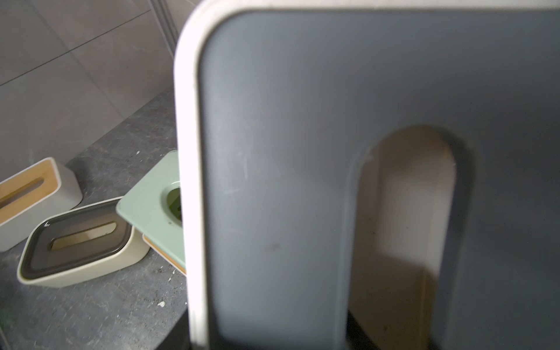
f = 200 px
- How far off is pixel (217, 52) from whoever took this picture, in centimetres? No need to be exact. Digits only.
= 5
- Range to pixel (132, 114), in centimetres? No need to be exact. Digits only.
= 63
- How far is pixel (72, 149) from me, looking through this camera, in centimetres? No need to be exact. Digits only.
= 59
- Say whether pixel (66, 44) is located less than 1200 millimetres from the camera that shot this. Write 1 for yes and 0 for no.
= 1
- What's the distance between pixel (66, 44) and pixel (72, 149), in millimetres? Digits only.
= 265
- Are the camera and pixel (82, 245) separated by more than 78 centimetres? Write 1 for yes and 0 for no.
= 0
